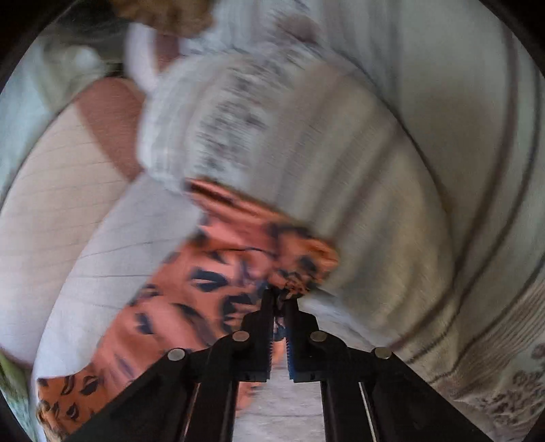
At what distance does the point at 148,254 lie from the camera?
0.19 meters

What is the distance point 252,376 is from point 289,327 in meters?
0.03

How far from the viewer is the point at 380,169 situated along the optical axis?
102 mm

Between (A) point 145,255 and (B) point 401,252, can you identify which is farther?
(A) point 145,255

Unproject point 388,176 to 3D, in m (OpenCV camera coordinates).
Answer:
(0.064, -0.035, 0.102)

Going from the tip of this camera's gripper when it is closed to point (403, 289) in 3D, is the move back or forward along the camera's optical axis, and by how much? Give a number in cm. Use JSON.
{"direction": "back", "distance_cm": 2.9}

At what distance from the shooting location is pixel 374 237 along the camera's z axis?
0.344 ft

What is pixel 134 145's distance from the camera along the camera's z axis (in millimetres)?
255

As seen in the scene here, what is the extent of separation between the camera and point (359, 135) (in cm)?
10.3

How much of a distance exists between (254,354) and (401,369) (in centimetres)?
5.7

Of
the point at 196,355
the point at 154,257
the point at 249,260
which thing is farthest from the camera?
the point at 154,257

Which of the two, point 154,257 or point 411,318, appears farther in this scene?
point 154,257

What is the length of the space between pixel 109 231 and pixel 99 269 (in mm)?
57

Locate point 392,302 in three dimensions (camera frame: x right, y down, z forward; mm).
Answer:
(66, 36, 101)

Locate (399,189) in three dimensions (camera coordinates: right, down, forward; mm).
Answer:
(70, -27, 101)

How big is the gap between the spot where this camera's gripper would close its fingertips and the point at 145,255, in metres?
0.15

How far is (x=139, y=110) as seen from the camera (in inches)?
9.26

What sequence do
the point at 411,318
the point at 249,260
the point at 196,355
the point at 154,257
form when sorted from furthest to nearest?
the point at 154,257 > the point at 249,260 > the point at 411,318 > the point at 196,355

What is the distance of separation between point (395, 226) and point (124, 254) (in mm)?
264

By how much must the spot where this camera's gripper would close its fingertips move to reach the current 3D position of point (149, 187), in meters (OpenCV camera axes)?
(-0.170, -0.105, 0.113)

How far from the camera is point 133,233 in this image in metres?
0.21

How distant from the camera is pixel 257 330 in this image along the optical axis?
0.09 metres

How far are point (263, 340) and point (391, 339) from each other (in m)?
0.08

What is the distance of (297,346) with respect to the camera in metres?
0.08

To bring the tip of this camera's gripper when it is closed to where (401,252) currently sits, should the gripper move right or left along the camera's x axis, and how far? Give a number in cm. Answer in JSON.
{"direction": "right", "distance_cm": 6.9}

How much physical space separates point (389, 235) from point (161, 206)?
0.23 metres
